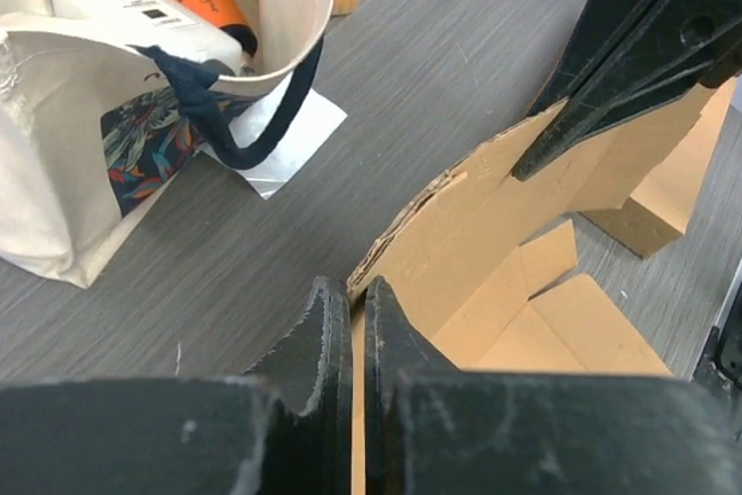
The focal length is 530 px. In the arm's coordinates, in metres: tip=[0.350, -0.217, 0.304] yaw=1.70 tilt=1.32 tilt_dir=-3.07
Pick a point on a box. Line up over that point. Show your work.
Box: at (655, 213)
Where the gripper would land: (275, 404)
Offset right in the picture ~ 0.337 m
Offset up in the picture ~ 0.172 m
Picture right, in the arm's axes = (cos(yaw), sin(yaw)) = (cos(1.70), sin(1.70)) = (-0.129, 0.992)
Picture up, in the arm's axes = (-sin(yaw), cos(yaw)) = (-0.992, -0.129)
Move = offset right * picture right + offset up * picture up = 0.337 * (-0.129, 0.992) + 0.172 * (-0.992, -0.129) = (-0.214, 0.312) m
New position = tip + move = (0.350, -0.217) + (-0.214, 0.312) = (0.136, 0.095) m
Length of the move = sqrt((-0.214)**2 + 0.312**2) = 0.378 m
Lined up before moving (within 0.02 m)? 0.378 >= 0.02, so no
